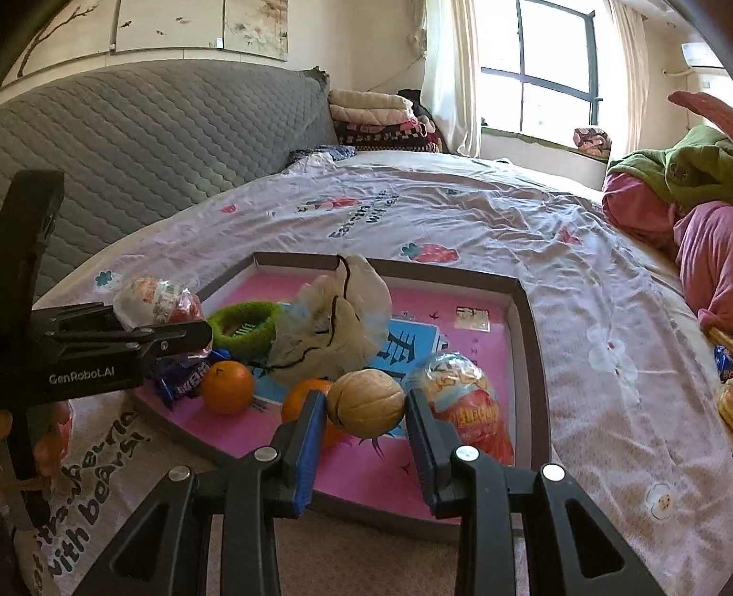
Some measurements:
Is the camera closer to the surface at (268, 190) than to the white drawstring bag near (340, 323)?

no

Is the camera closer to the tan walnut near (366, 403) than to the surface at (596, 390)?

yes

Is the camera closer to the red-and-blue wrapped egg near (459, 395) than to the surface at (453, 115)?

yes

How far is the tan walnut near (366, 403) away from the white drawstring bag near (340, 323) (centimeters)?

8.5 cm or so.

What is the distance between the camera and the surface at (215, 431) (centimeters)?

16.1 cm or so.

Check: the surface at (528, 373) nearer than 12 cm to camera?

no

